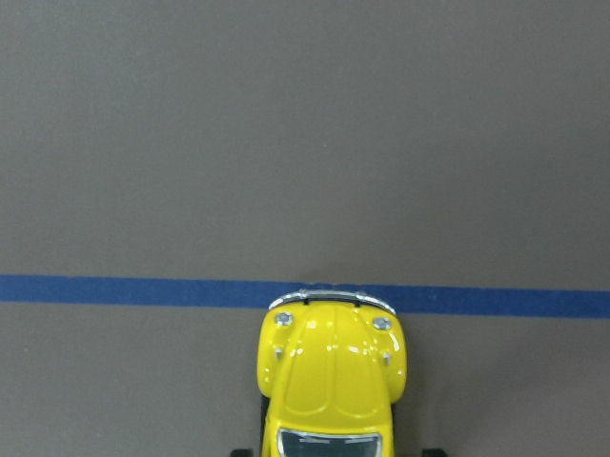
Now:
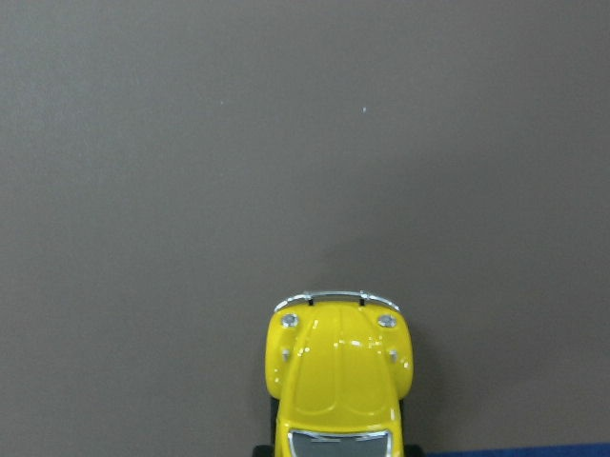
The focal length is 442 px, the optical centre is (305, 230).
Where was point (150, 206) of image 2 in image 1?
[196, 14]
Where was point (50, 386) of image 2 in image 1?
[83, 198]
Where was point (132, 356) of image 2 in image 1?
[170, 174]
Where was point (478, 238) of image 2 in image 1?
[554, 79]
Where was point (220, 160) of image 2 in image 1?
out of view
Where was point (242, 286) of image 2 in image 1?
[292, 109]
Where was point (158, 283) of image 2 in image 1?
[202, 99]
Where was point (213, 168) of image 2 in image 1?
out of view
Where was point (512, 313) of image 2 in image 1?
[579, 162]
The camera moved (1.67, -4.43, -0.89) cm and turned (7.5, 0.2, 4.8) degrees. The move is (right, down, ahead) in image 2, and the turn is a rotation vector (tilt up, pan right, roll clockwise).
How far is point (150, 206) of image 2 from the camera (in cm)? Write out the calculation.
Match in image 1: (196, 14)
Lens distortion: small
Without the rotation = (196, 14) rotated by (-7.5, -0.2, -4.8) degrees = (186, 91)
Shift in y = 91 − 206 = -115 px
Pixels from centre = 91 − 230 = -139 px
Depth = (focal length × move down − pixels from centre × move ahead) ÷ shift = (442 × (-4.43) − (-139) × (-0.89)) ÷ (-115) = (-1958.06 − 123.71) ÷ (-115) = -2081.77 ÷ (-115) = 18.1 cm
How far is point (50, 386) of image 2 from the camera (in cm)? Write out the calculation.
Match in image 1: (83, 198)
Lens distortion: small
Without the rotation = (83, 198) rotated by (-7.5, -0.2, -4.8) degrees = (81, 275)
Shift in y = 275 − 386 = -111 px
Pixels from centre = 275 − 230 = 45 px
Depth = (focal length × move down − pixels from centre × move ahead) ÷ shift = (442 × (-4.43) − 45 × (-0.89)) ÷ (-111) = (-1958.06 − (-40.05)) ÷ (-111) = -1918.01 ÷ (-111) = 17.3 cm
